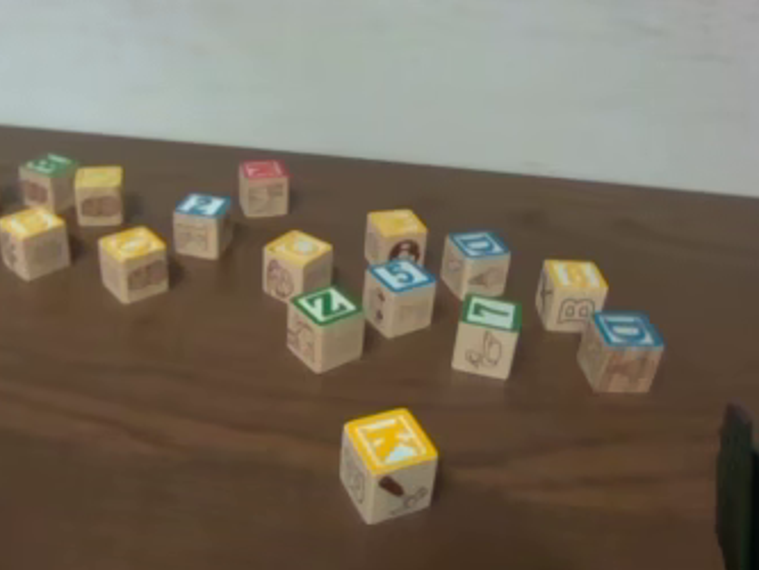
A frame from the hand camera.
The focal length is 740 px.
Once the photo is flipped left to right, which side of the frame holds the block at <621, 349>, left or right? left
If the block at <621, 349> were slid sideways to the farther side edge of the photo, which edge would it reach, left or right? left
